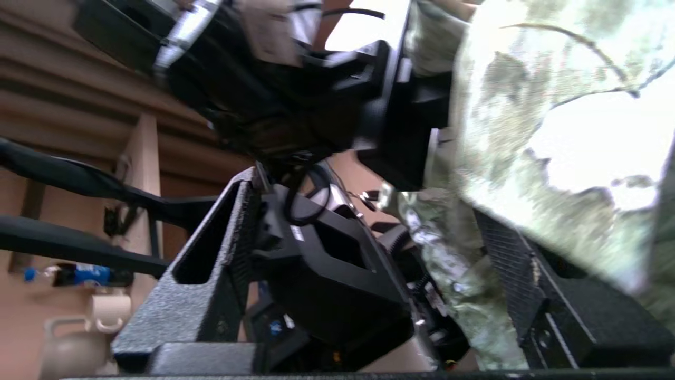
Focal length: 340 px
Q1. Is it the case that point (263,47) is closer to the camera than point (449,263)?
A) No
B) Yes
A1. B

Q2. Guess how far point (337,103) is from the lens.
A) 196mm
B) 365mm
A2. A

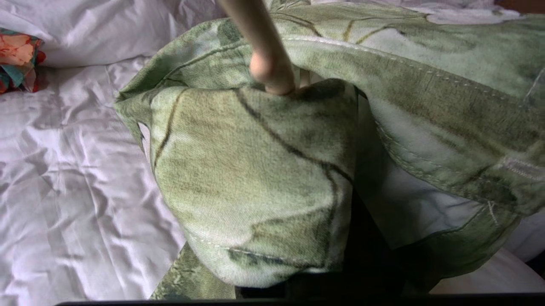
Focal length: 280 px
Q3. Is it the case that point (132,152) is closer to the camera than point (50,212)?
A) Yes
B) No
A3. B

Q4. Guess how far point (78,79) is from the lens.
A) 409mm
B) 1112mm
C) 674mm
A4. C

